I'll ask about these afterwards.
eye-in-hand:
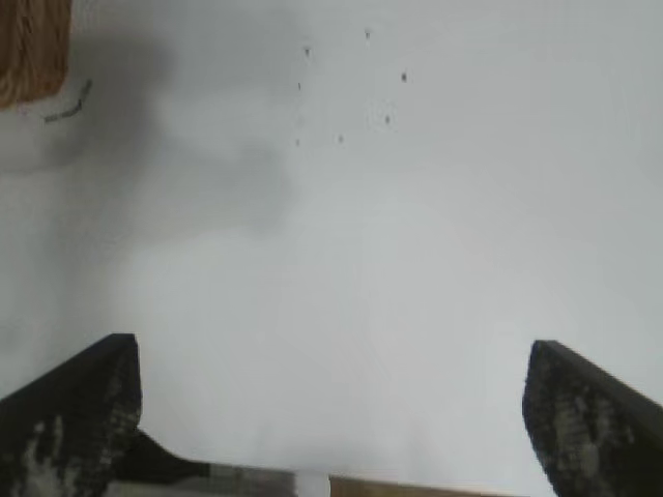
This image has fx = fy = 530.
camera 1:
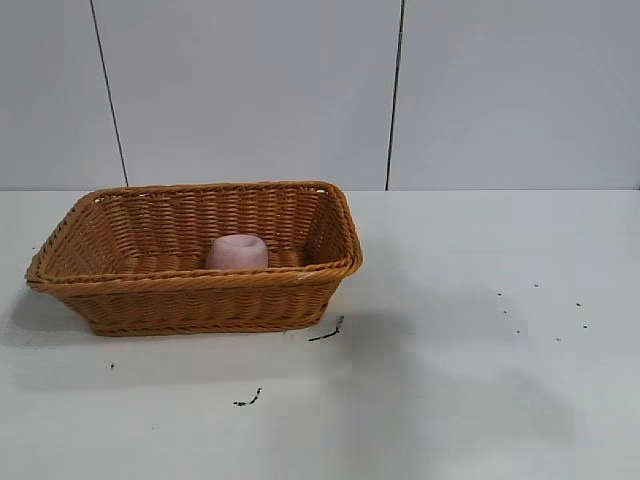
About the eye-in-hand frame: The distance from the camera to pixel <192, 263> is 381 mm.
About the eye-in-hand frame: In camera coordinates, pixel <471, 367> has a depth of 364 mm.
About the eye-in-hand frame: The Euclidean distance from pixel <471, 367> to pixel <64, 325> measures 287 mm.
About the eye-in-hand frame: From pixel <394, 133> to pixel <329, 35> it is 86 mm.
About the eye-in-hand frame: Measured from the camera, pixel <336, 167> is 382 mm away.
